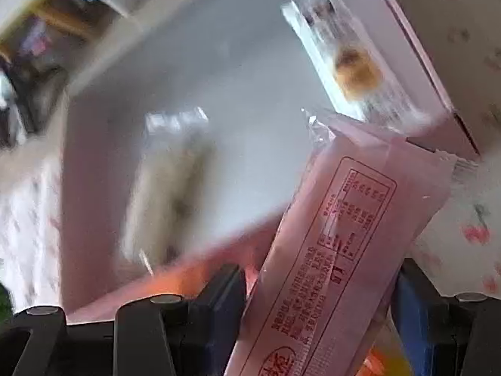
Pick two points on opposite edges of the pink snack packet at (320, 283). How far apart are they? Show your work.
Physical size ≈ 2.8 cm
Edge pixels: (266, 258), (382, 313)
Size in pixels = √((382 - 266)² + (313 - 258)²) = 128 px
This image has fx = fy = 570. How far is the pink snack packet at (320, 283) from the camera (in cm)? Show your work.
Depth = focal length × physical size / size in pixels = 570 × 2.8 / 128 = 12.5 cm
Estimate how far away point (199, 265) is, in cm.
27.2
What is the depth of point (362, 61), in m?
0.295
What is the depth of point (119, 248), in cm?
35.2
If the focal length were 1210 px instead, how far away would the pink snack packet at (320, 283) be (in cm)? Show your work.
Depth = focal length × physical size / size in pixels = 1210 × 2.8 / 128 = 26.5 cm
